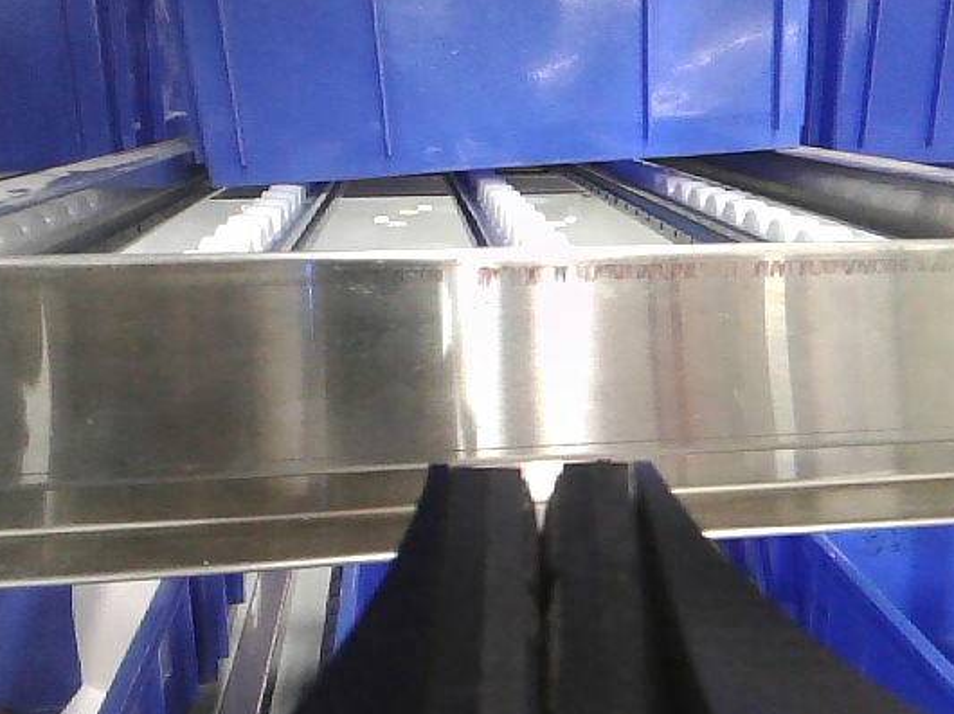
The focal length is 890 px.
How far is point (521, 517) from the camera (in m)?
0.10
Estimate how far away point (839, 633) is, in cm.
79.4
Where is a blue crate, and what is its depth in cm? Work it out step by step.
Position in the image: (456, 67)
Endpoints: (185, 55), (806, 28)
Size in the image = √((806 - 185)² + (55 - 28)²) = 622 px
True size ≈ 43.4 cm
Distance from the camera = focal length · true size / size in the image = 890 · 43.4 / 622 = 62.1 cm
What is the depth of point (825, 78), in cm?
86.4
